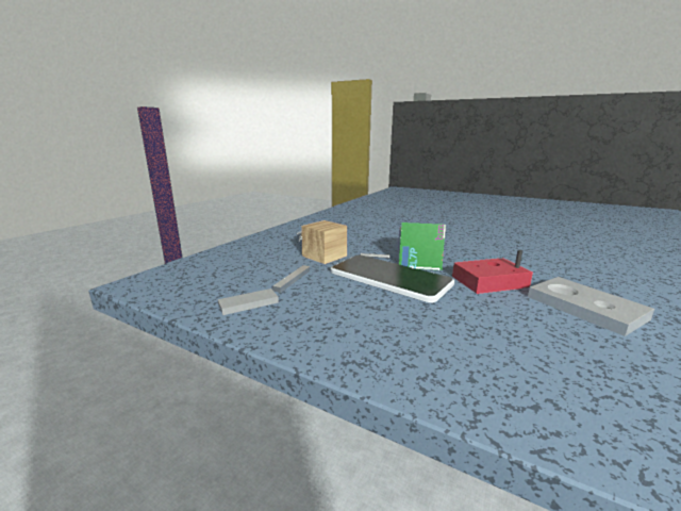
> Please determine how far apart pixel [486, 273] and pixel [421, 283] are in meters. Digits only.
0.084
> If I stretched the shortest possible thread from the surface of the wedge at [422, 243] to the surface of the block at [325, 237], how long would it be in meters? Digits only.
0.087
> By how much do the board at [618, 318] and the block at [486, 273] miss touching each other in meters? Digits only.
0.015
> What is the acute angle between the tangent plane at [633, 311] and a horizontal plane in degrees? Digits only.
0
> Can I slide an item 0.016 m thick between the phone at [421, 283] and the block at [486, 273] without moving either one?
No
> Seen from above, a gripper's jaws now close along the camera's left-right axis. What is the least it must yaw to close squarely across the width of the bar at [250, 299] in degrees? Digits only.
61
